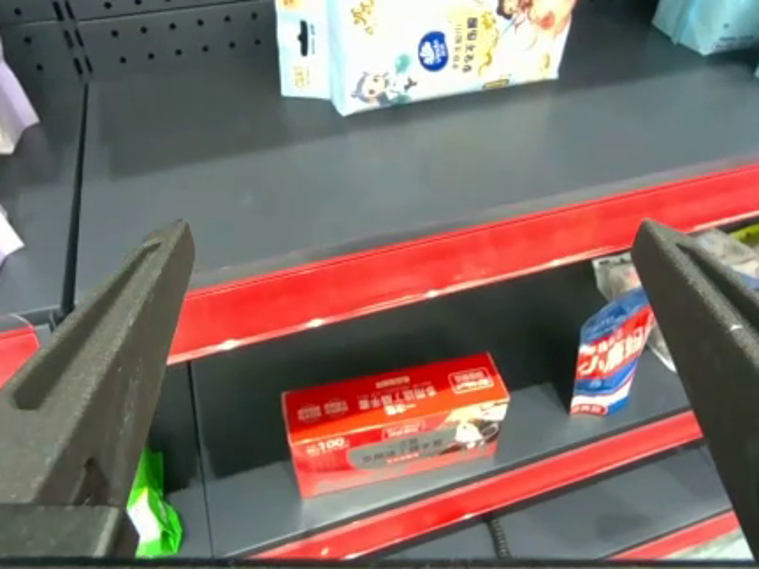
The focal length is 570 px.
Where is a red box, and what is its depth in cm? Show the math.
Pixel: (399, 422)
Opposite edges: (289, 446), (507, 402)
Span in pixels = √((507 - 289)² + (446 - 402)²) = 222 px
Actual span ≈ 23.8 cm
Depth = focal length · actual span / span in pixels = 570 · 23.8 / 222 = 61.1 cm
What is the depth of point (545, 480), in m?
0.713
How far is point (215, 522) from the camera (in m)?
0.651
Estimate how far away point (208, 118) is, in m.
0.480
